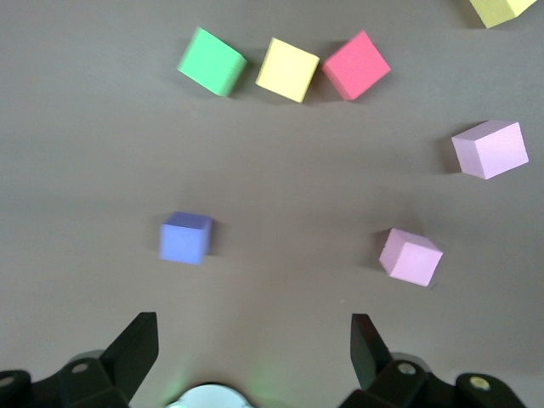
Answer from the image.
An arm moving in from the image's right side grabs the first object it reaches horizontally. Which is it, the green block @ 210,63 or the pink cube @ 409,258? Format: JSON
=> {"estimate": "the pink cube"}
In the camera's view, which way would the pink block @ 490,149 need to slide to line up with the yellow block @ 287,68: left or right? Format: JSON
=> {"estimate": "left"}
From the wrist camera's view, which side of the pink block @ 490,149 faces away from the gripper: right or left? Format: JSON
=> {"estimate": "right"}
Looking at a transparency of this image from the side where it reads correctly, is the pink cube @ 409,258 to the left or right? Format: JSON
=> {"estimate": "right"}
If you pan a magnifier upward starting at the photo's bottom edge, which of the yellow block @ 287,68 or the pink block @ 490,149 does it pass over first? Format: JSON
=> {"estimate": "the pink block"}
